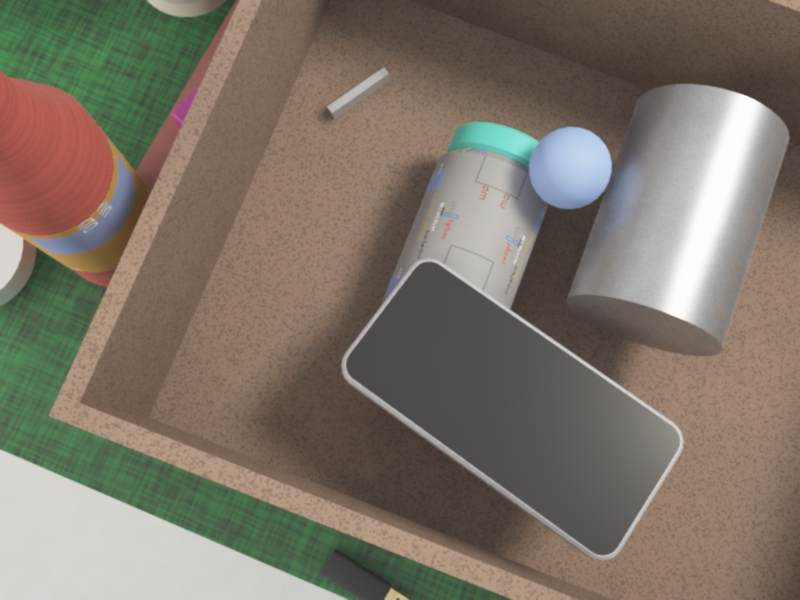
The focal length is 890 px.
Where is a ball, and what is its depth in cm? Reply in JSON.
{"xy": [570, 168], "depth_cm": 41.9}
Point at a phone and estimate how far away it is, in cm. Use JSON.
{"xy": [514, 408], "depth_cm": 41.0}
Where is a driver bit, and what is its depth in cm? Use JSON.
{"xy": [358, 93], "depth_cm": 50.9}
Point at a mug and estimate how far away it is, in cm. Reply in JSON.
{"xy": [680, 219], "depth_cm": 40.5}
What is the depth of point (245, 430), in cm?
48.1
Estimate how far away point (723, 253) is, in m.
0.406
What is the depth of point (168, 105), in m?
0.516
